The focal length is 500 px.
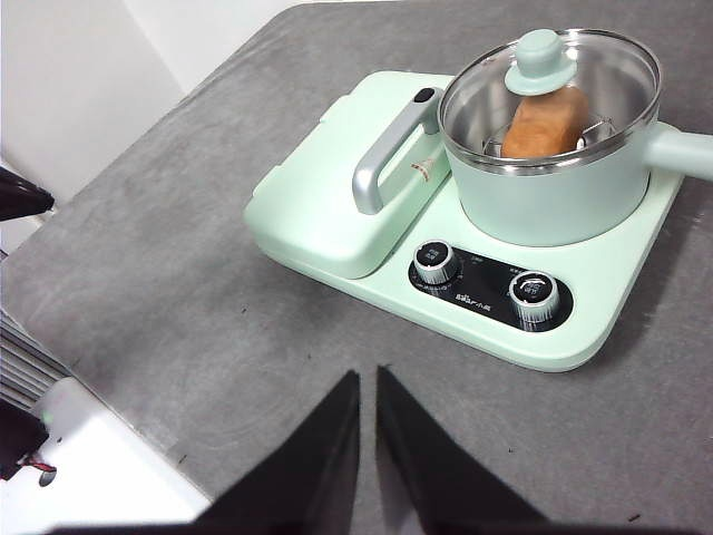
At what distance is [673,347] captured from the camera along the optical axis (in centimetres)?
37.5

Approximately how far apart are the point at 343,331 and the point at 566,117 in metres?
0.267

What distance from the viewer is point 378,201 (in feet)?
1.436

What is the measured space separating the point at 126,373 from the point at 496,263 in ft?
1.334

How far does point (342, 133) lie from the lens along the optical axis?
21.17 inches

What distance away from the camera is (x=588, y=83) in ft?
1.308

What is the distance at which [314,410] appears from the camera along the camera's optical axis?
0.325 ft

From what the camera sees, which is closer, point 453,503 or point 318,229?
point 453,503

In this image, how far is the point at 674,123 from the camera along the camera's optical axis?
0.510m

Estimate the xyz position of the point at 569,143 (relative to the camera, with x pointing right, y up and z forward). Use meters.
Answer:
(0.154, 0.092, 0.379)

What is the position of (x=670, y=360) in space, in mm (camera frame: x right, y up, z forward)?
(223, -70, 370)

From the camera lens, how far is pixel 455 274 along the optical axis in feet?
1.351

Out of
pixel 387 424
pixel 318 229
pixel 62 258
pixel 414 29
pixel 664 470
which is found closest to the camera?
pixel 387 424

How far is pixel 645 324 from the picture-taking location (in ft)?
1.286

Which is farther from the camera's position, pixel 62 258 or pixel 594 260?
pixel 62 258

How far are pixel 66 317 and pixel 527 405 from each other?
0.566 metres

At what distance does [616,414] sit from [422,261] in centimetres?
17.8

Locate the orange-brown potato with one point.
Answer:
(544, 120)
